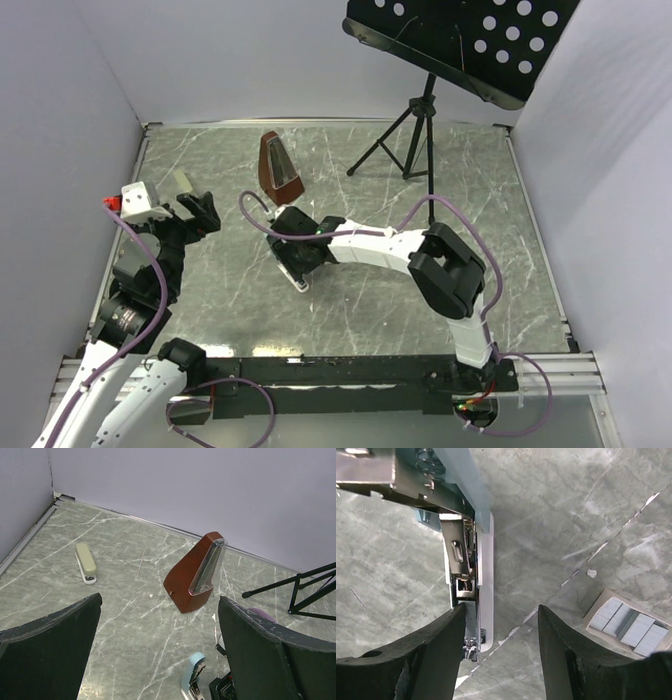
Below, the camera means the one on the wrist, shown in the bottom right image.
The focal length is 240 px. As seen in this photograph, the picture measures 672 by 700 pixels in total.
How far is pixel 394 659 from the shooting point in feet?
0.207

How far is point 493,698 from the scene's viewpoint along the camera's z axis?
0.208 m

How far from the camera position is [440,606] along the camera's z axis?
0.179m

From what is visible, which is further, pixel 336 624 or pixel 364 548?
pixel 336 624

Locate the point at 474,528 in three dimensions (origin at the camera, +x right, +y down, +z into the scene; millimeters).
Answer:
(-15, -23, 124)

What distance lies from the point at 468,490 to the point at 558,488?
0.081 metres

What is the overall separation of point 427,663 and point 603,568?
0.127 meters

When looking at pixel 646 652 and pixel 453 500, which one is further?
pixel 646 652

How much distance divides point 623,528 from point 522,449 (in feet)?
0.257

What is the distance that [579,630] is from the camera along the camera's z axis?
0.586ft

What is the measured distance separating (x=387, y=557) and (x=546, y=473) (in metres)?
0.118

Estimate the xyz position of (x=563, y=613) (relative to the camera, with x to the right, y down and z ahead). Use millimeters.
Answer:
(43, 28, 175)

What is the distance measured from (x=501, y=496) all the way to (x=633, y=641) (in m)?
0.132

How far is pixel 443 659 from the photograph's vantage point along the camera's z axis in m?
0.099

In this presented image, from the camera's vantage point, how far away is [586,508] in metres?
0.149

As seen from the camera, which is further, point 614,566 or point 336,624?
point 336,624

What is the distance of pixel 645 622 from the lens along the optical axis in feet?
0.524

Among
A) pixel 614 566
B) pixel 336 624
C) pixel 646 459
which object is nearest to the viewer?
pixel 646 459

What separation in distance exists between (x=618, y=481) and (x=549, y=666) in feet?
0.372

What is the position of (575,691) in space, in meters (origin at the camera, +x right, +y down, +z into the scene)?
(0.018, 0.030, 0.061)

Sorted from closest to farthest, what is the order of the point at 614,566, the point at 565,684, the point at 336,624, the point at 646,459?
the point at 565,684 < the point at 646,459 < the point at 614,566 < the point at 336,624

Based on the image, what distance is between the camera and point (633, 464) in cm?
13.9

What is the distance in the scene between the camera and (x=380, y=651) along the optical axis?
3.04 inches
